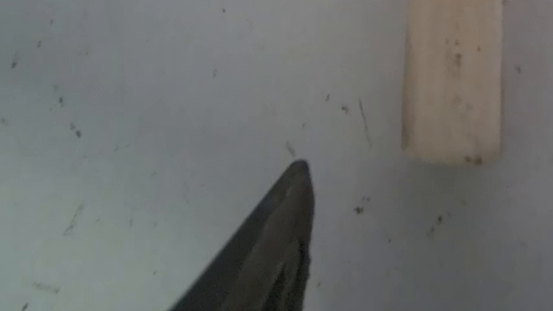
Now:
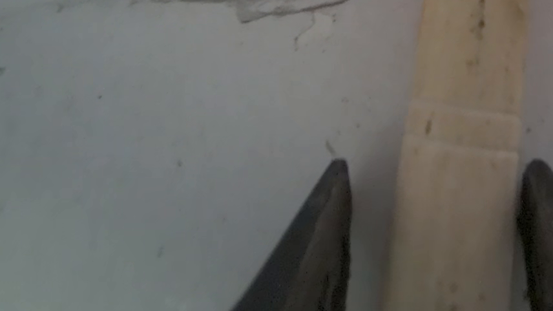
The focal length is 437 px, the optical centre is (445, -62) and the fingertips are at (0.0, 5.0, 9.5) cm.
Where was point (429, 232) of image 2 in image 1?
[435, 11]
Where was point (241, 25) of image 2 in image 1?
out of view
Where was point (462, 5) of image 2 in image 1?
out of view
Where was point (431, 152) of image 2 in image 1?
out of view
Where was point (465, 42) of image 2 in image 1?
out of view
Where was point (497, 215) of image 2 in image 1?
out of view
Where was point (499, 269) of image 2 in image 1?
[490, 33]
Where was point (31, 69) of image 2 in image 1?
out of view
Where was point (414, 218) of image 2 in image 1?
[423, 5]
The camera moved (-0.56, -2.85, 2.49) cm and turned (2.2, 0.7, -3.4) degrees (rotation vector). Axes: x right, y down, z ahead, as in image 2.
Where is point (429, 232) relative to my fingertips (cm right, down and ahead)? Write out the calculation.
In image 1: (435, 11)
Lens distortion: small
Corrected for the turn = (435, 11) rotated by (-2.2, -0.7, 3.4) degrees = (425, 28)
Disparity in y = 28 - 232 = -204 px
Pixels from centre = 28 - (-62) = 90 px
Depth = (focal length * move down - pixels from centre * move ahead) / disparity = (437 * (-2.85) - 90 * 2.49) / (-204) = (-1245.45 - 224.1) / (-204) = -1469.55 / (-204) = 7.2 cm
Right of the camera ≈ -0.3 cm
Down from the camera ≈ 4.6 cm
From the fingertips = (right, down, depth) - fingertips = (-0.3, 4.6, 7.2) - (0.0, 5.0, 9.5) = (-0.3, -0.4, -2.3) cm
Would the fingertips close on that exact spot? maybe
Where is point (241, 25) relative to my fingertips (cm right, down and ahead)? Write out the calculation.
In image 1: out of view, so can't triangulate
Estimated depth ≈ 11.1 cm
Right of the camera = (x - centre x) * depth / focal length = (241 - 445) * 11.1 / 437 = -5.2 cm
Down from the camera = (y - centre y) * depth / focal length = (25 - (-62)) * 11.1 / 437 = 2.2 cm
From the fingertips = (right, down, depth) - fingertips = (-5.2, 2.2, 11.1) - (0.0, 5.0, 9.5) = (-5.2, -2.8, 1.6) cm
Would the fingertips close on that exact spot? no
